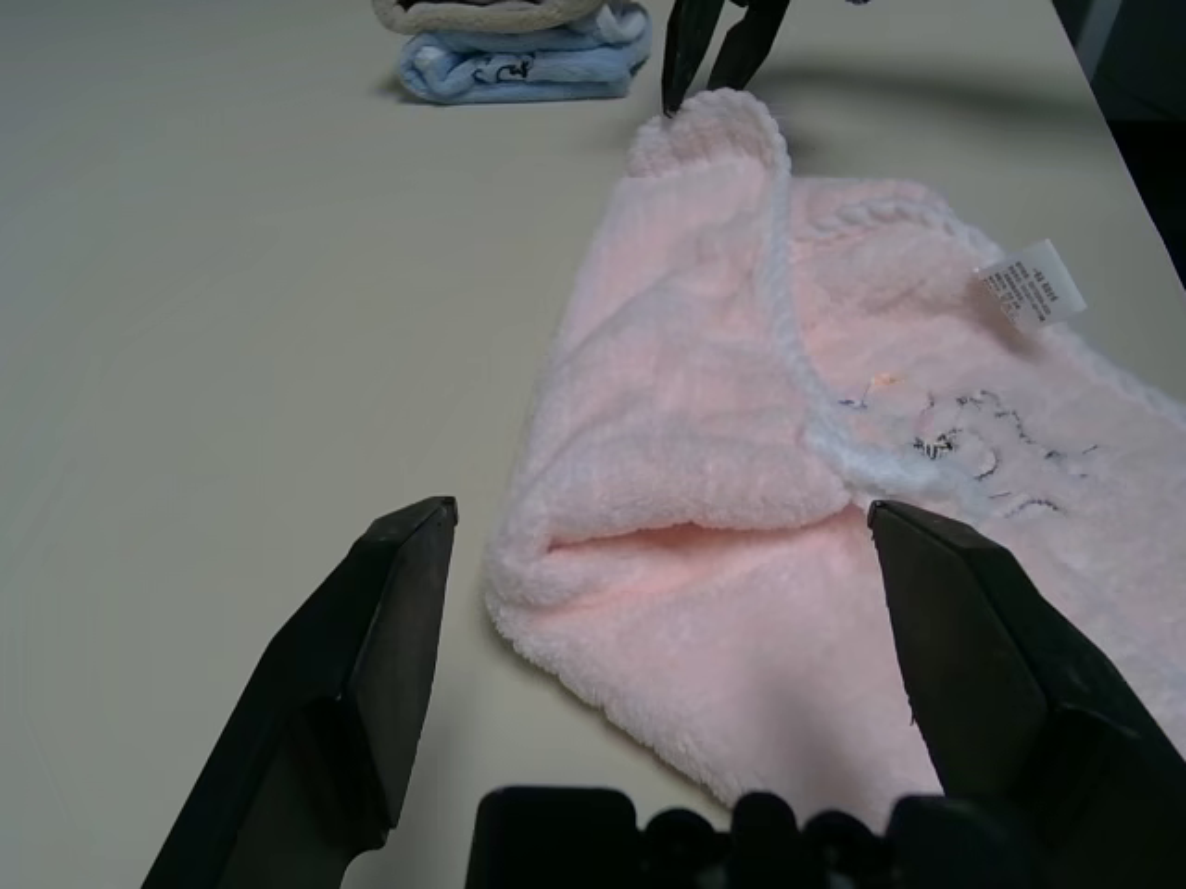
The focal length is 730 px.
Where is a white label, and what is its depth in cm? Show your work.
Position in the image: (1029, 287)
Edges: (1012, 255), (1050, 323)
Apparent size = √((1050 − 1012)² + (323 − 255)²) = 78 px
Actual size ≈ 2.5 cm
Distance = focal length × actual size ÷ apparent size = 730 × 2.5 ÷ 78 = 23.4 cm
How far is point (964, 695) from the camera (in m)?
0.09
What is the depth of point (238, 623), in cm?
19.8
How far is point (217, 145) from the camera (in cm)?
45.3
